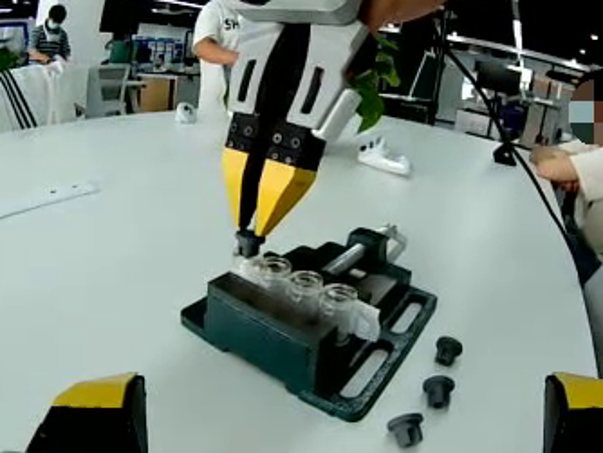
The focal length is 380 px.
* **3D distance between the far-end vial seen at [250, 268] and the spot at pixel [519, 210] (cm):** 57.1
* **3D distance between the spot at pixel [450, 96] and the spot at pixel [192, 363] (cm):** 544.0
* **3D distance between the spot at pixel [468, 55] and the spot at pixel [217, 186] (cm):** 545.2
